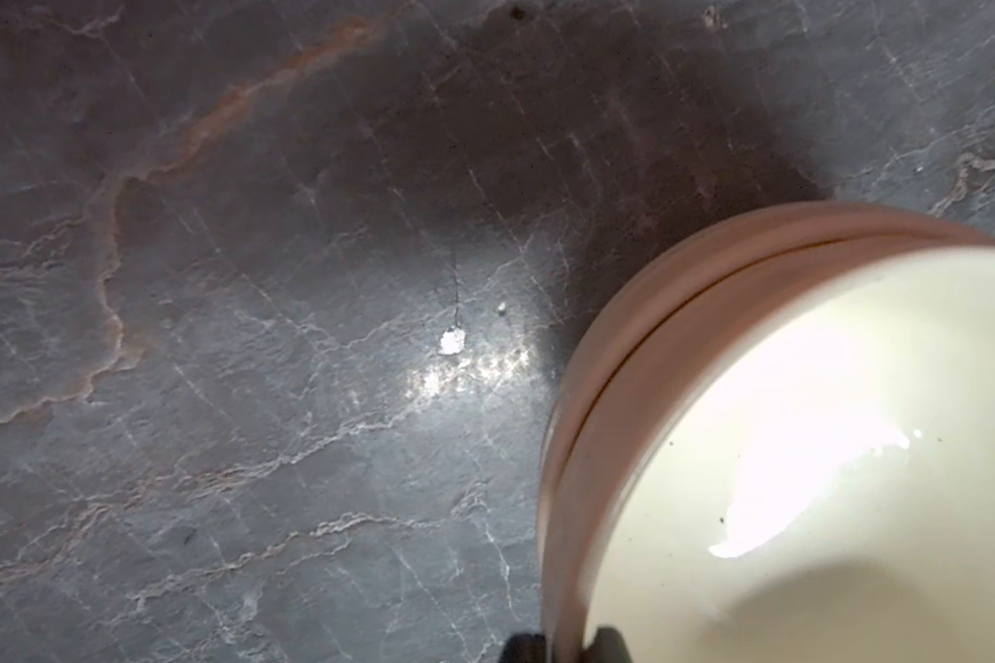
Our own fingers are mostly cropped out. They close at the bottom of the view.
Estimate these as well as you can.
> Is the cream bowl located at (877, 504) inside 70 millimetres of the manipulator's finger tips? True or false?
False.
